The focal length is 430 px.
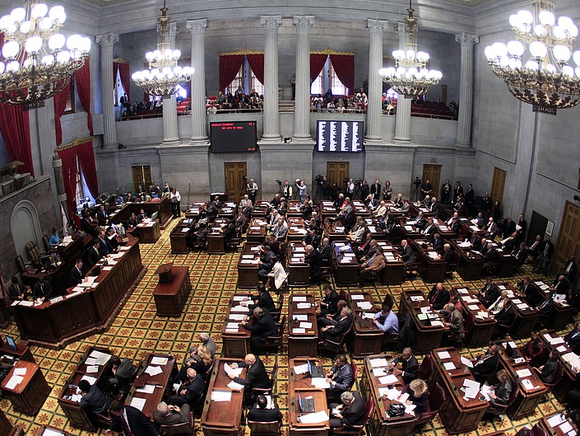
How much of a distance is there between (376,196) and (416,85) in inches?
252

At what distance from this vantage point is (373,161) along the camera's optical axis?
18.2 metres

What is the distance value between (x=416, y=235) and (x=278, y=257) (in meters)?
4.54

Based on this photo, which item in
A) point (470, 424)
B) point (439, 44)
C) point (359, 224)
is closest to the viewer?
point (470, 424)

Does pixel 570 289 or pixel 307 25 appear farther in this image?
pixel 307 25

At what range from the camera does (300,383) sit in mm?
6912

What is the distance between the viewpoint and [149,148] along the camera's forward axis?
18.2 metres

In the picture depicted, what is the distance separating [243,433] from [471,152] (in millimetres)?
15363

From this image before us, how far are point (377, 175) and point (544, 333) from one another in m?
10.9

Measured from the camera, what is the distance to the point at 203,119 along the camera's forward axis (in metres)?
17.8

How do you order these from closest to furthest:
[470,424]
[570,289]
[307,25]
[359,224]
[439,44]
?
[470,424]
[570,289]
[359,224]
[307,25]
[439,44]

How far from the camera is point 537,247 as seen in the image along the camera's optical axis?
12.5 meters

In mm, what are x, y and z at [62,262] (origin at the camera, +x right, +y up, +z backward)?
(-6192, -1208, -11815)

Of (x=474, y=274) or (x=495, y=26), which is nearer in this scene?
(x=474, y=274)

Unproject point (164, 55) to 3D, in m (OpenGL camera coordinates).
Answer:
(-3.18, 4.12, -10.98)

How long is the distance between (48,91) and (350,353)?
735 centimetres

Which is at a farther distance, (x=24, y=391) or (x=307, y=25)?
(x=307, y=25)

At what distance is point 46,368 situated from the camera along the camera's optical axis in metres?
8.65

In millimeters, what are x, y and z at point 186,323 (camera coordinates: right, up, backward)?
(-2414, -2457, -10059)

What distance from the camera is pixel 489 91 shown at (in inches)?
659

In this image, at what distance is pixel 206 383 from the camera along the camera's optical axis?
733 centimetres

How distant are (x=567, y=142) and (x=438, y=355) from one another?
27.2ft

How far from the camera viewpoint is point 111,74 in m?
18.0
